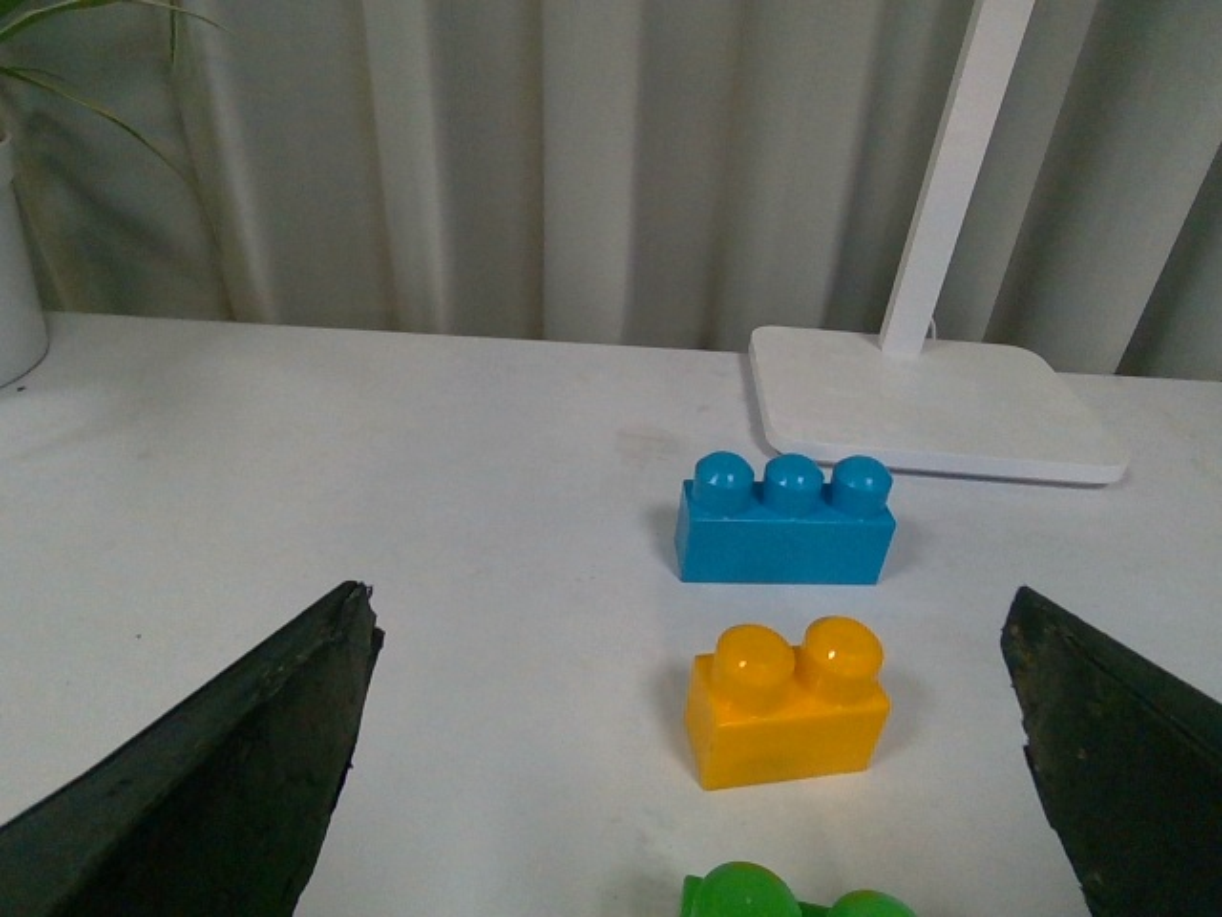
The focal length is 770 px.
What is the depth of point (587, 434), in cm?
47.8
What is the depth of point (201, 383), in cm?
51.0
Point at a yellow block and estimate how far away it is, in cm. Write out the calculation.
Position in the image: (778, 711)
Edges: (686, 712), (882, 688)
Size in the image = √((882 − 686)² + (712 − 688)²) = 197 px
Physical size ≈ 6.9 cm
Distance = focal length × physical size ÷ size in the image = 770 × 6.9 ÷ 197 = 27.0 cm
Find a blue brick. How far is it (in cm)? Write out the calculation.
Position in the image: (787, 526)
Edges: (678, 517), (894, 520)
Size in the image = √((894 − 678)² + (520 − 517)²) = 216 px
Physical size ≈ 10.0 cm
Distance = focal length × physical size ÷ size in the image = 770 × 10.0 ÷ 216 = 35.6 cm
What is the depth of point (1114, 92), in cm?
54.4
